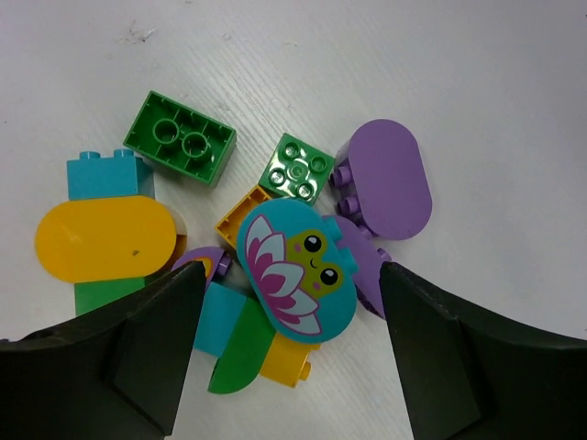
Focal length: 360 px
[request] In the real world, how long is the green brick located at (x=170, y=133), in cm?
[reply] 5.0 centimeters
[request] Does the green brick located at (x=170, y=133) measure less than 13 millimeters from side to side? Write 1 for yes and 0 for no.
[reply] 0
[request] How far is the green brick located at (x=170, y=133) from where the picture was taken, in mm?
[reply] 190 millimeters
